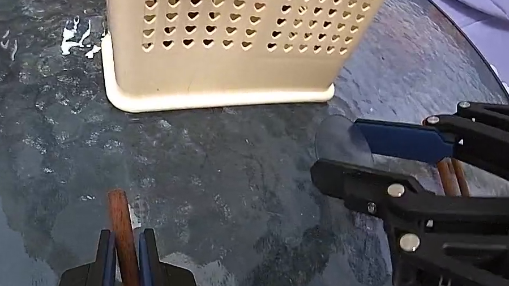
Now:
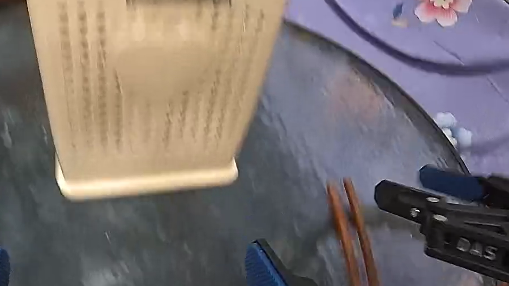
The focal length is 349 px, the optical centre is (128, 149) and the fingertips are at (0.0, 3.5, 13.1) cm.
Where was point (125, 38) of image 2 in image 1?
out of view
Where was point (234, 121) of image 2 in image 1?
[358, 21]
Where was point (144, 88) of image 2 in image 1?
out of view
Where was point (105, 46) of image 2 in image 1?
out of view
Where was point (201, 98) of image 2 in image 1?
out of view
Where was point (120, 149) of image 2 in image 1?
[208, 44]
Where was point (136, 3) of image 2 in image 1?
out of view
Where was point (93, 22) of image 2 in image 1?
out of view
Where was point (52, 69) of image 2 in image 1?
out of view
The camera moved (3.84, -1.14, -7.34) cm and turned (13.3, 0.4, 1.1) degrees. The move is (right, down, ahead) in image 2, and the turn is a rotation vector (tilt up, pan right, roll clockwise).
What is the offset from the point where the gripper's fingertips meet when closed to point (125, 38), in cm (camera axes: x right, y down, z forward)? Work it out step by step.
In image 1: out of view, so can't triangulate
Depth ~ 16.6 cm
Right of the camera ~ -0.1 cm
Down from the camera ~ -5.5 cm
Offset = (right, down, depth) - fingertips = (-0.1, -5.5, 16.6) - (0.0, 3.5, 13.1) = (-0.1, -9.0, 3.5) cm
Between the fingers? no
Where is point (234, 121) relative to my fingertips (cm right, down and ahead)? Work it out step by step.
In image 1: (358, 21)
Lens distortion: too large to triangulate
Depth ~ 21.9 cm
Right of the camera ~ 6.9 cm
Down from the camera ~ -1.8 cm
Offset = (right, down, depth) - fingertips = (6.9, -1.8, 21.9) - (0.0, 3.5, 13.1) = (6.9, -5.3, 8.8) cm
Between the fingers? no
